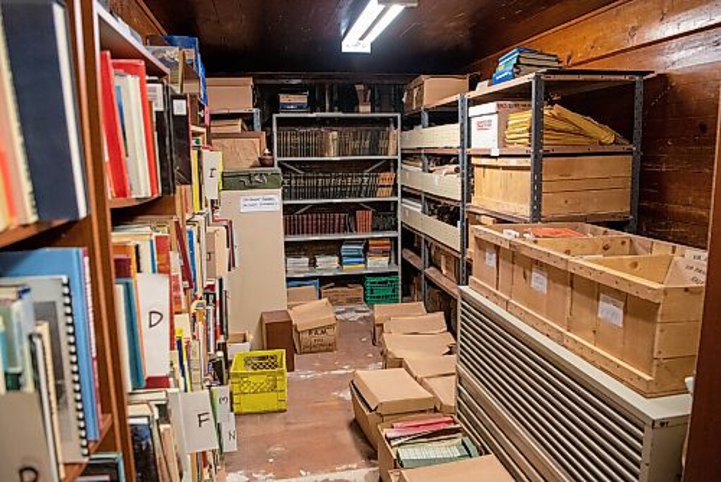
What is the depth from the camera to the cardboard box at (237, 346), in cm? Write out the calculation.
Edge pixels: (231, 333), (231, 360)
True size across the line of sight ≈ 18.3 cm
Size in the image = 360 − 333 = 27 px
Focal length ≈ 560 px
Depth = focal length × true size / size in the image = 560 × 18.3 / 27 = 379.6 cm
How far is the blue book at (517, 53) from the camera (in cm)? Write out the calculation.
Edge pixels: (497, 61), (538, 50)
True size across the line of sight ≈ 22.9 cm
Size in the image = √((538 − 497)² + (61 − 50)²) = 42 px
Depth = focal length × true size / size in the image = 560 × 22.9 / 42 = 305.3 cm
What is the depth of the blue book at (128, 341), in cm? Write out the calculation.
Edge pixels: (124, 277), (135, 389)
True size across the line of sight ≈ 19.5 cm
Size in the image = √((135 − 124)² + (389 − 277)²) = 113 px
Depth = focal length × true size / size in the image = 560 × 19.5 / 113 = 96.6 cm
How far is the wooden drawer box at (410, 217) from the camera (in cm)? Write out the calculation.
Edge pixels: (401, 205), (423, 232)
True size across the line of sight ≈ 31.4 cm
Size in the image = √((423 − 401)² + (232 − 205)²) = 35 px
Depth = focal length × true size / size in the image = 560 × 31.4 / 35 = 502.4 cm
